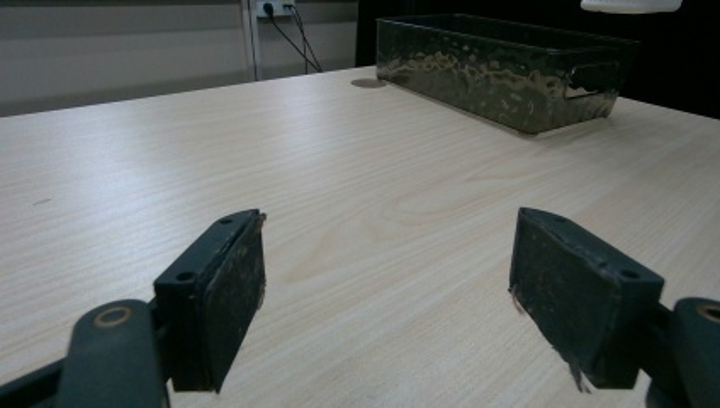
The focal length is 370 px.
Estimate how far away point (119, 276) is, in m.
0.177
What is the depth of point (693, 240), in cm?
23.0
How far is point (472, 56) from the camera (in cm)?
37.1
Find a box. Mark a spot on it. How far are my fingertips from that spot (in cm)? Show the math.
Where the fingertips would meet: pixel (393, 225), depth ≈ 11.2 cm
Box: pixel (501, 73), depth ≈ 35.1 cm
Forward = object depth - fingertip depth = 35.1 - 11.2 = 23.9 cm
Right of the fingertips ≈ 12.7 cm
Down from the fingertips ≈ -13.1 cm
Straight-line distance = √(forward² + right² + down²) = √(23.9² + 12.7² + (-13.1)²) = 30.1 cm
